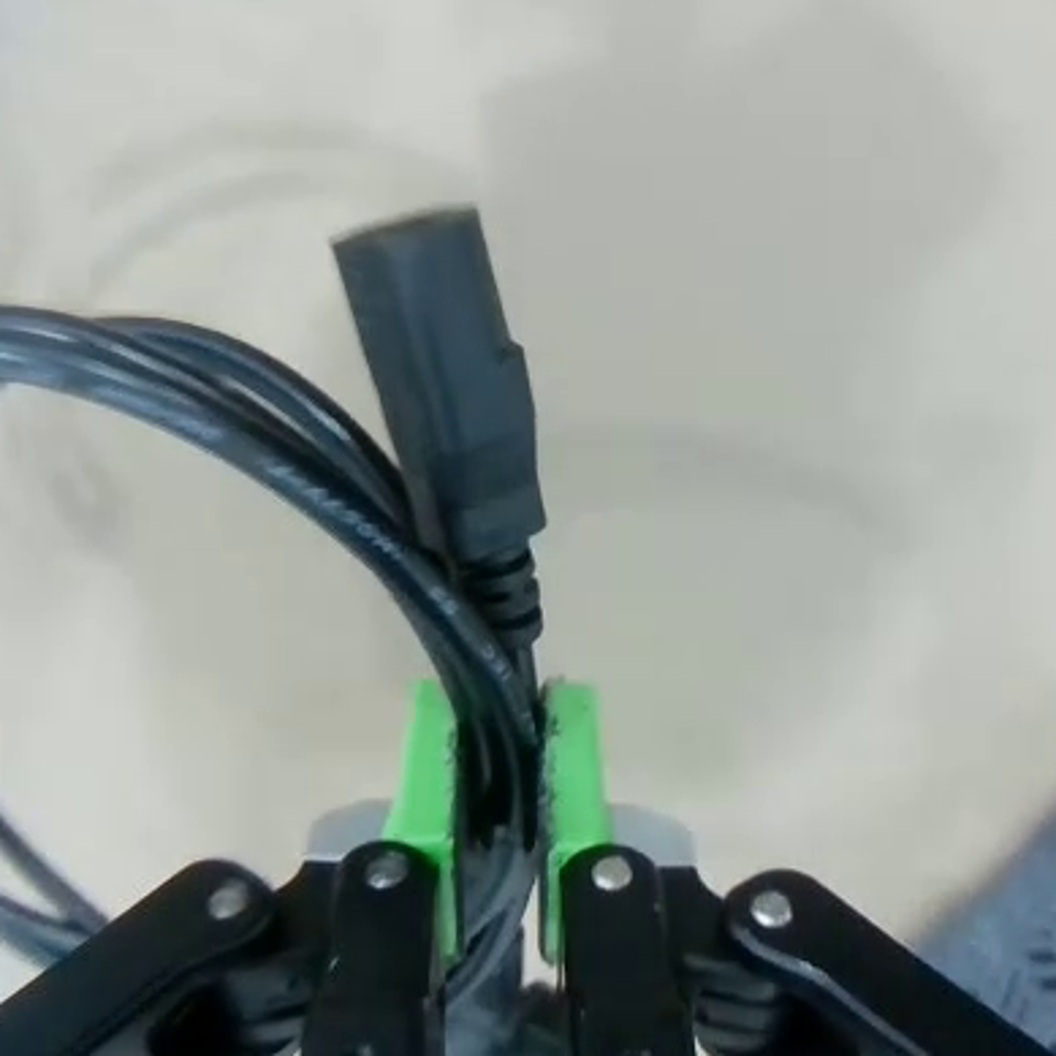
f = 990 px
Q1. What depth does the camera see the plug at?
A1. 4.5 inches

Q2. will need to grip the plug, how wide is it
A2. 0.7 inches

